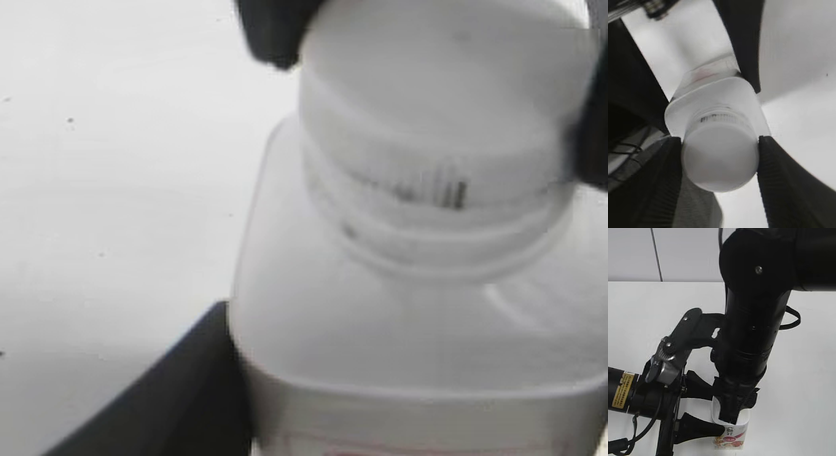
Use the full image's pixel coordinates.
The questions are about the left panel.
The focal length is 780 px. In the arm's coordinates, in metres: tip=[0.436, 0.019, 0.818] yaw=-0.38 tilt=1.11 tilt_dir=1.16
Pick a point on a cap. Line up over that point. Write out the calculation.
Cap: pixel (446, 76)
Where the gripper would land: (438, 361)
Gap right in the image: about -0.002 m
Gap up in the image: about 0.014 m
Image right, in the arm's axes = (cos(yaw), sin(yaw)) = (cos(-0.38), sin(-0.38)) = (0.929, -0.371)
Image up, in the arm's axes = (-sin(yaw), cos(yaw)) = (0.371, 0.929)
Move = gap right * image right + gap up * image up = -0.002 * (0.929, -0.371) + 0.014 * (0.371, 0.929) = (0.003, 0.014) m
Target = tip + move = (0.436, 0.019) + (0.003, 0.014) = (0.439, 0.033) m
Length of the move = sqrt(0.003^2 + 0.014^2) = 0.014 m
Lined up before the move (within 0.02 m)? 0.014 < 0.02, so yes
